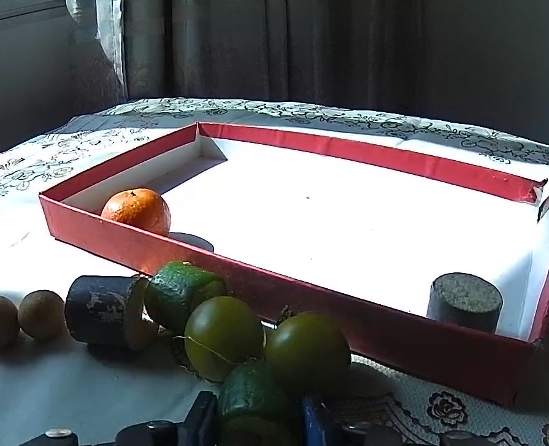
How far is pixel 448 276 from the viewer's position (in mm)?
197

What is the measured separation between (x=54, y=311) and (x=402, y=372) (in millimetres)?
168

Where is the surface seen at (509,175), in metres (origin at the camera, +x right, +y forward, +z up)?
(0.170, 0.304, 0.040)

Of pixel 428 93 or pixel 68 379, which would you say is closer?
pixel 68 379

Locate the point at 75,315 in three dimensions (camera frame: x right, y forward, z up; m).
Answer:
(-0.090, 0.191, -0.040)

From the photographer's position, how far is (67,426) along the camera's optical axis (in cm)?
16.1

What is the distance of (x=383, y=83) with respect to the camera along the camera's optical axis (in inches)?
48.22

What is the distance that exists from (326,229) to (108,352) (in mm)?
161

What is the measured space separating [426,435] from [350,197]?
0.685ft

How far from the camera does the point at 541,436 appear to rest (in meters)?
0.15

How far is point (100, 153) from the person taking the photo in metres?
0.48

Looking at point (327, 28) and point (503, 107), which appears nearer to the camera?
point (327, 28)

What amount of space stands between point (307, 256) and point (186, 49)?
0.63m

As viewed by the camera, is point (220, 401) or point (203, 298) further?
point (203, 298)

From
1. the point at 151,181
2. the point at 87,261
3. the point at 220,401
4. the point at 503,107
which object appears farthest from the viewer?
the point at 503,107

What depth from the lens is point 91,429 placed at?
0.16 metres

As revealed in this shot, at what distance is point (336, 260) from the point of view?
27.0cm

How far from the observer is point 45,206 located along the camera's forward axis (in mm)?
291

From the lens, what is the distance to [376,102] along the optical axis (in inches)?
48.13

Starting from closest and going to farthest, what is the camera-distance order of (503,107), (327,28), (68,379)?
(68,379), (327,28), (503,107)

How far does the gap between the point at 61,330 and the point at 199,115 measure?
0.43 meters

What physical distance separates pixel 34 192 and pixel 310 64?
0.73 metres

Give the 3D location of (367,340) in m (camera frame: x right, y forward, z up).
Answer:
(0.040, 0.188, -0.049)
